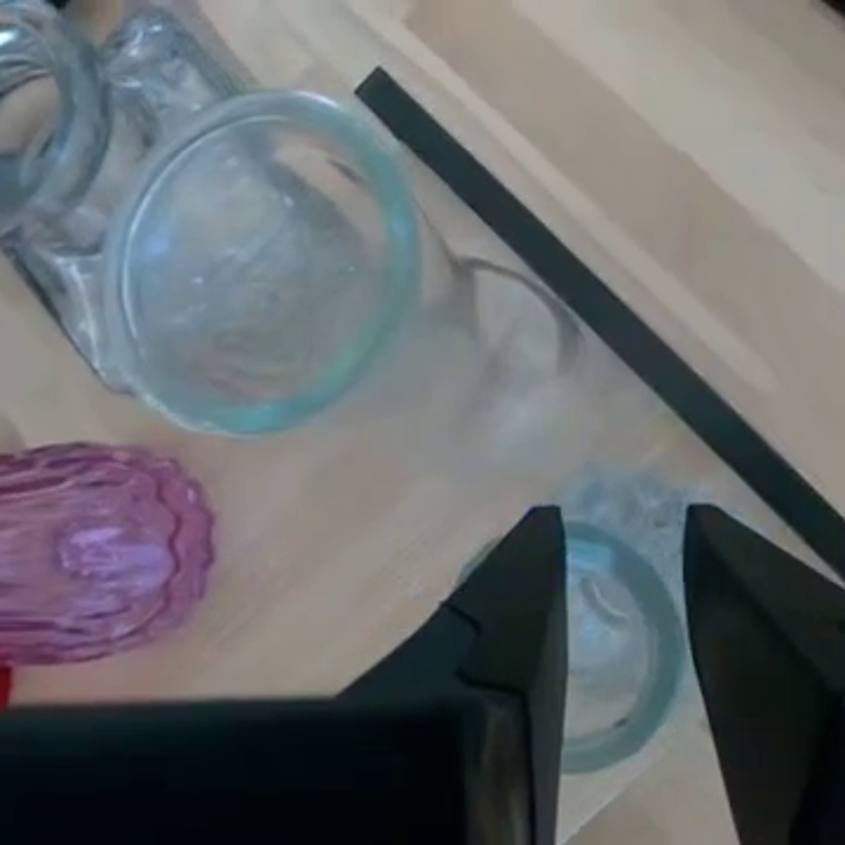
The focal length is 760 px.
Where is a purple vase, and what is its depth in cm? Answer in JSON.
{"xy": [12, 559], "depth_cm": 20.4}
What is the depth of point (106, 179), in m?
0.14
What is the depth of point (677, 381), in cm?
19.7
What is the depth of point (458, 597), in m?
0.08
